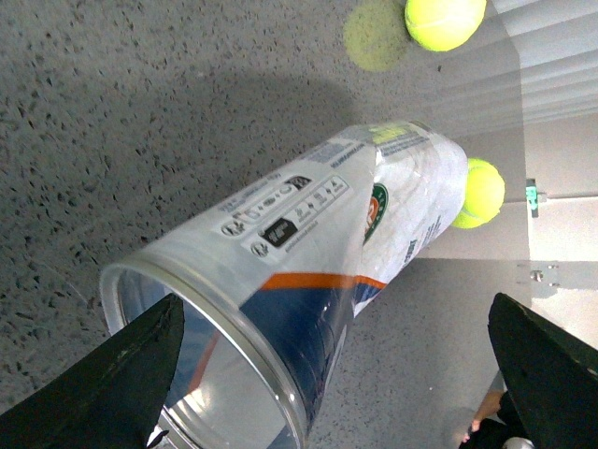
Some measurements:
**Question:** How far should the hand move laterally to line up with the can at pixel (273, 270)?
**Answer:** 15 millimeters to the left

